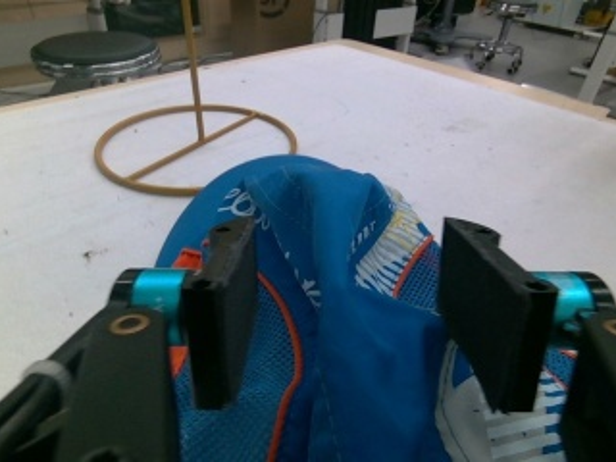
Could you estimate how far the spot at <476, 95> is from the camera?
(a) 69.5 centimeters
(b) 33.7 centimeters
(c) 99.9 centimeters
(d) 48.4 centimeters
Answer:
(d)
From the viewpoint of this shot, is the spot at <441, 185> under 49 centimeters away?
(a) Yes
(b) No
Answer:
(a)
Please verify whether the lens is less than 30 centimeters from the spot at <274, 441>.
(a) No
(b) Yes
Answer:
(b)
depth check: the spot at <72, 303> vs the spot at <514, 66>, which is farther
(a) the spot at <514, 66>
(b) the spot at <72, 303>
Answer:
(a)
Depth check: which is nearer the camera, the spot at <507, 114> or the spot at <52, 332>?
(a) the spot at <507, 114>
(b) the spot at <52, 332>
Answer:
(b)
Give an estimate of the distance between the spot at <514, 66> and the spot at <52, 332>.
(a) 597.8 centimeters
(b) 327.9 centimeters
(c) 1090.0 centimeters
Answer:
(b)
